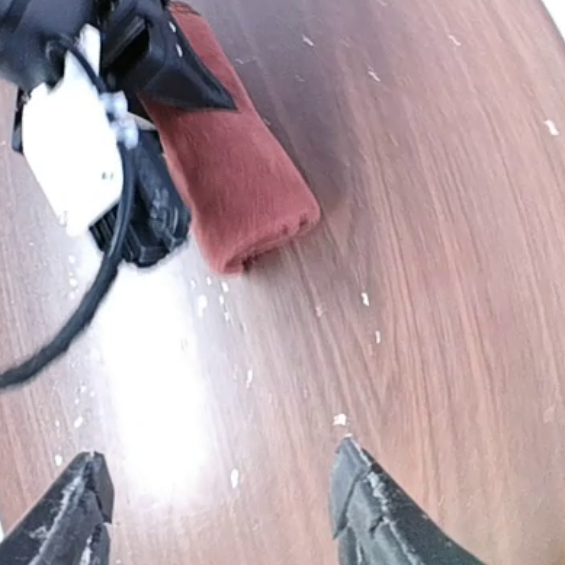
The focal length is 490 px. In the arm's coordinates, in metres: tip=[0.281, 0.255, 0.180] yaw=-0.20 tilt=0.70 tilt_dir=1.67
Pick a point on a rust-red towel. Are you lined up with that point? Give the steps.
Rust-red towel: at (250, 201)
Going straight down, the gripper lands at: (298, 390)
Error right in the image ≈ -0.015 m
Error up in the image ≈ 0.093 m
Image right, in the arm's axes = (cos(yaw), sin(yaw)) = (cos(-0.20), sin(-0.20)) = (0.980, -0.199)
Image up, in the arm's axes = (-sin(yaw), cos(yaw)) = (0.199, 0.980)
Move = error right × image right + error up × image up = -0.015 × (0.980, -0.199) + 0.093 × (0.199, 0.980) = (0.004, 0.094) m
Goal = tip + move = (0.281, 0.255) + (0.004, 0.094) = (0.285, 0.349) m
Distance to move = √(0.004² + 0.094²) = 0.094 m
Lined up (within 0.02 m)? 0.094 ≥ 0.02, so no
